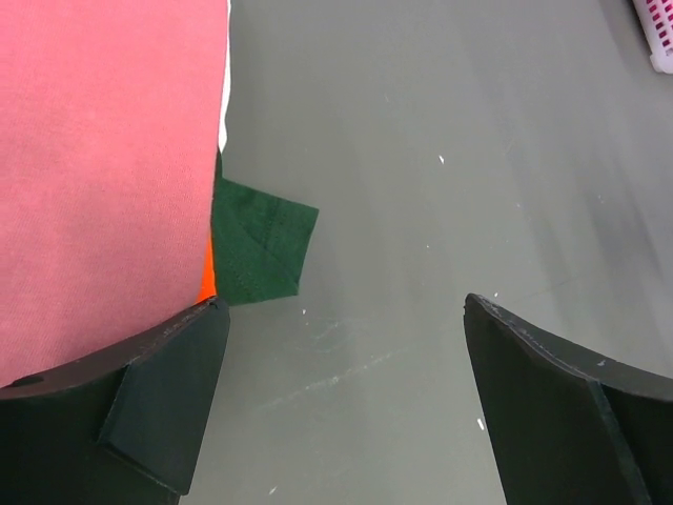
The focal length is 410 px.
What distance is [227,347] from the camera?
8.40 inches

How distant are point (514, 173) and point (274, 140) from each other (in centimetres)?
20.0

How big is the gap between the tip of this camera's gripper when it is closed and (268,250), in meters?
0.092

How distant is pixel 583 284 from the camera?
34.3cm

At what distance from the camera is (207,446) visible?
200mm

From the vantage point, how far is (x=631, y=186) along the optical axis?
40.3 centimetres

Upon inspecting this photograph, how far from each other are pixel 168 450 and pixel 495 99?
1.135ft

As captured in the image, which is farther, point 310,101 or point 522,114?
point 522,114

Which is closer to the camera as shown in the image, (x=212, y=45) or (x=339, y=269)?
(x=212, y=45)

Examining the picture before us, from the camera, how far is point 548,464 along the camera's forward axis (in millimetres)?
87

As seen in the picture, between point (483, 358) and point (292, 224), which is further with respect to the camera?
point (292, 224)

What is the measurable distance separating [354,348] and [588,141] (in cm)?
31.4

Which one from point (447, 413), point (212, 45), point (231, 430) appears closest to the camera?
point (212, 45)

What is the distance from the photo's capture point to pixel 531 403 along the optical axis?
9.4 centimetres

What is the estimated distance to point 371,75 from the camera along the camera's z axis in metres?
0.291

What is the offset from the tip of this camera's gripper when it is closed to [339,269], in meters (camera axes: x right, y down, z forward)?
(-0.003, -0.009, 0.101)

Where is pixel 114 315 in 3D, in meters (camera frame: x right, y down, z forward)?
(-0.072, 0.019, 0.128)

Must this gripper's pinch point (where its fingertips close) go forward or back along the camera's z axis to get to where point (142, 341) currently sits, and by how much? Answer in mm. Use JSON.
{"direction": "back", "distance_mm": 49}

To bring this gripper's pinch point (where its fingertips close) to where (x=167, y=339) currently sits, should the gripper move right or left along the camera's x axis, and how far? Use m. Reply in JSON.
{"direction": "left", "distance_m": 0.044}

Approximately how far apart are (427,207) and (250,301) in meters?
0.140

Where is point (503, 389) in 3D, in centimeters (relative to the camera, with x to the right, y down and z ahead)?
(4.4, 3.7, 11.2)

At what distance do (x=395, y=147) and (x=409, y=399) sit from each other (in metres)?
0.167

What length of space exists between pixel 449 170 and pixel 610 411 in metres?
0.256

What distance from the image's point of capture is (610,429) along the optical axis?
6.6cm

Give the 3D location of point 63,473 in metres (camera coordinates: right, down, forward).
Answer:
(-0.046, 0.036, 0.067)

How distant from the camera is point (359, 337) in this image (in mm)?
246

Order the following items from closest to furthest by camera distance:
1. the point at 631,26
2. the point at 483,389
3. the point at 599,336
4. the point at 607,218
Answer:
the point at 483,389 → the point at 599,336 → the point at 607,218 → the point at 631,26
